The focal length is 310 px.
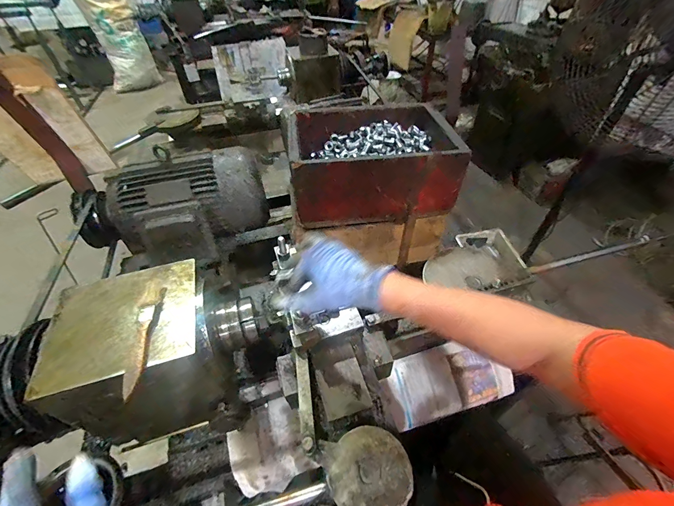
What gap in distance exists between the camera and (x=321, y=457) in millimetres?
394

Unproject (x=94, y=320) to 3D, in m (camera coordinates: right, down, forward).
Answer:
(-0.295, 0.082, 0.383)

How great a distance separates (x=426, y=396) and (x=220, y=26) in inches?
110.19

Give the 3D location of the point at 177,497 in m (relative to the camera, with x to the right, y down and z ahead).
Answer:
(-0.276, 0.423, 0.544)

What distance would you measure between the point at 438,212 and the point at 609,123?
2092 millimetres

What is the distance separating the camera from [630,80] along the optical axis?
113.3cm

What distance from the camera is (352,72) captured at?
1225 mm

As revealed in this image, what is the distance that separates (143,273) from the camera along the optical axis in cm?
44.3

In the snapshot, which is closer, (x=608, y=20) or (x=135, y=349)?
(x=135, y=349)

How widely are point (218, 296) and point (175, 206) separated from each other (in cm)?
20.4

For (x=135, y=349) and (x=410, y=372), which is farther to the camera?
(x=410, y=372)

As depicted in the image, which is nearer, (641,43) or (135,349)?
(135,349)

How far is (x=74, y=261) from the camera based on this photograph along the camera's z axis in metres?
1.103

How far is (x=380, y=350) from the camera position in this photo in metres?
0.517

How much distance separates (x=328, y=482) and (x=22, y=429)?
1.255 feet

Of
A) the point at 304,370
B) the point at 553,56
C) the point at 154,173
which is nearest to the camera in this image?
the point at 304,370

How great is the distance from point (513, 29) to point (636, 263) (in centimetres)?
160.2

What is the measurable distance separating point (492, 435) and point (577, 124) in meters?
2.315

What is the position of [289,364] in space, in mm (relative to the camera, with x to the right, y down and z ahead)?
(-78, 181, 510)

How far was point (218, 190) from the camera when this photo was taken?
2.123ft

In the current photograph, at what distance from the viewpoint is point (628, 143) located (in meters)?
2.103

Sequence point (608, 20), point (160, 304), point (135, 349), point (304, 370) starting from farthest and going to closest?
1. point (608, 20)
2. point (304, 370)
3. point (160, 304)
4. point (135, 349)

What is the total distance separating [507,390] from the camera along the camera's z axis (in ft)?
1.987
